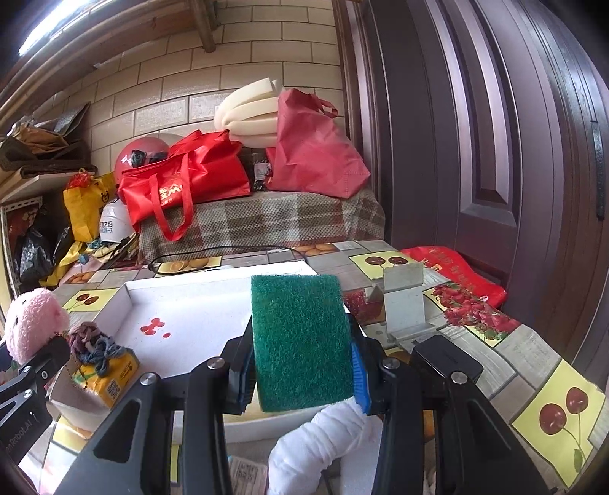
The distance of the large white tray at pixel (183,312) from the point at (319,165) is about 18.5in.
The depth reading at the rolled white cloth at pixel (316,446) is 3.8in.
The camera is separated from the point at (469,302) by 10.8in.
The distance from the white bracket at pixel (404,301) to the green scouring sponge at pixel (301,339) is 8.2in.
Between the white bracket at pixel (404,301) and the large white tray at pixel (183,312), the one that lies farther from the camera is the large white tray.
